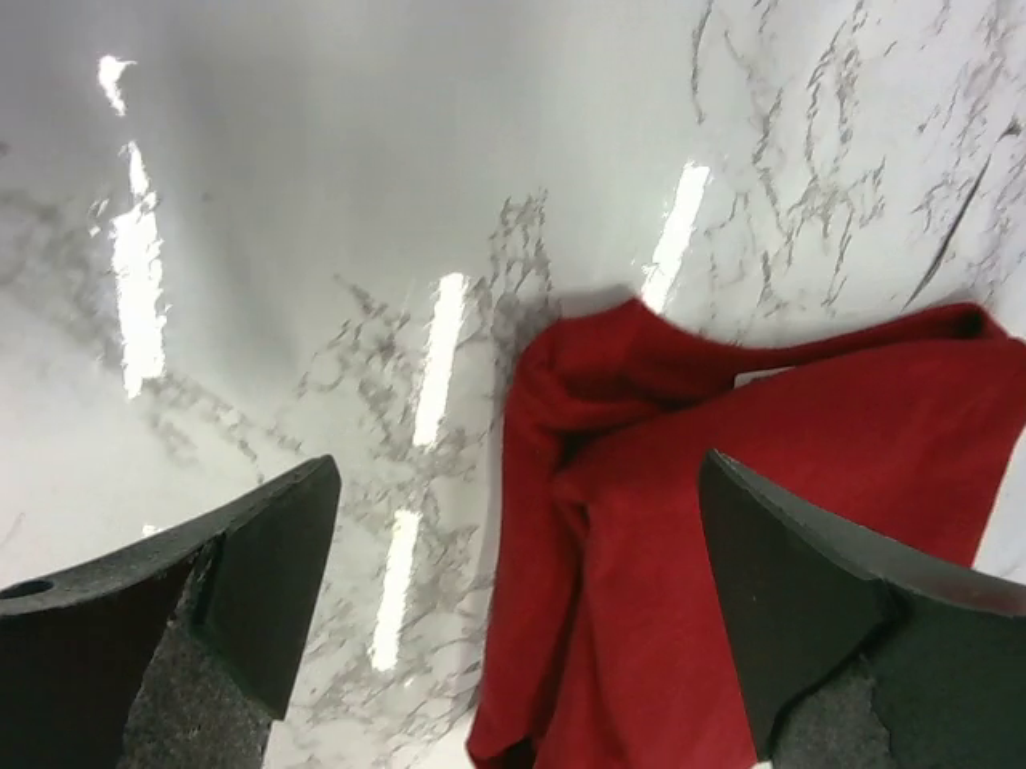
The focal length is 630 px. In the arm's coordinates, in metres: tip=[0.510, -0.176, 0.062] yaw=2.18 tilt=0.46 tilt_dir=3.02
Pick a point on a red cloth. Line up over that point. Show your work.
Red cloth: pixel (892, 428)
Where the gripper would land: (471, 380)
Gap right in the picture ≈ 0.140 m
Gap up in the picture ≈ -0.030 m
Picture right, in the arm's axes = (cos(yaw), sin(yaw)) = (cos(2.18), sin(2.18)) = (-0.572, 0.820)
Picture up, in the arm's axes = (-sin(yaw), cos(yaw)) = (-0.820, -0.572)
Move = gap right × picture right + gap up × picture up = 0.140 × (-0.572, 0.820) + (-0.030) × (-0.820, -0.572) = (-0.055, 0.132) m
Target = tip + move = (0.510, -0.176) + (-0.055, 0.132) = (0.455, -0.044) m
Distance to move = √((-0.055)² + 0.132²) = 0.143 m
Lined up before the move (within 0.02 m)? 0.143 ≥ 0.02, so no
